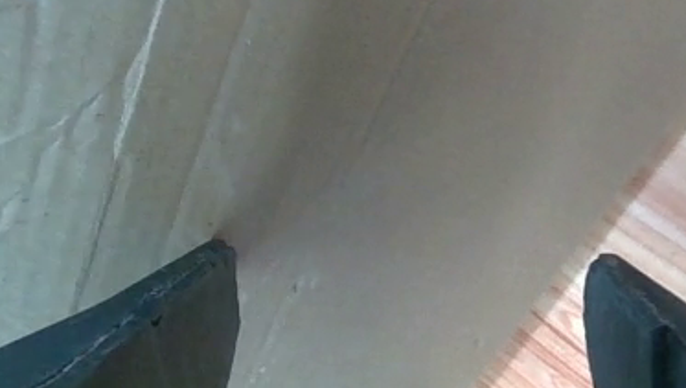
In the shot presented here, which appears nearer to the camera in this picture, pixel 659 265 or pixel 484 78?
pixel 484 78

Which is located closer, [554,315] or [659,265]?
[659,265]

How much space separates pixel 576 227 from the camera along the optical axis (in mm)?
216

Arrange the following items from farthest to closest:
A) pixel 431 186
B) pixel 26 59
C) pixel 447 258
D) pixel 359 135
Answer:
pixel 447 258 → pixel 431 186 → pixel 359 135 → pixel 26 59

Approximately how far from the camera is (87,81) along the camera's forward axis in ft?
0.404

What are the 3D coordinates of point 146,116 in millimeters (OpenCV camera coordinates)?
(-31, -12, 130)

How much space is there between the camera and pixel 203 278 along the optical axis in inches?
5.24

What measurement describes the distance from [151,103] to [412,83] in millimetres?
48

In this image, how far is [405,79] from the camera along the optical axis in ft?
0.482

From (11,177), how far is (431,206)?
8.7 centimetres

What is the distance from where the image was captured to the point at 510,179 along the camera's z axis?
0.609 ft

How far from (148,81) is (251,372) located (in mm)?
80

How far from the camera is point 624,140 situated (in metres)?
0.194

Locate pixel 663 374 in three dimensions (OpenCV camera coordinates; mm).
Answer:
(39, 22, 92)

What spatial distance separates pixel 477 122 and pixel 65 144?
3.16 inches

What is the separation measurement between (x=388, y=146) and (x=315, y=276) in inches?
1.38

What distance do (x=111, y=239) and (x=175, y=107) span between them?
0.028 meters

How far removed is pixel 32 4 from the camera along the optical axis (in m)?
0.114

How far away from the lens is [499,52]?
0.152 meters

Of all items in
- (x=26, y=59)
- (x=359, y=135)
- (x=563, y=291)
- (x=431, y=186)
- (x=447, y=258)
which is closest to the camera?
(x=26, y=59)

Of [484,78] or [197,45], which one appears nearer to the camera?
[197,45]

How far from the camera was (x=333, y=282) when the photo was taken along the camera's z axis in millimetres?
178

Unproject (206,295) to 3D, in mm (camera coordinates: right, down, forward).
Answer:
(-22, 17, 135)
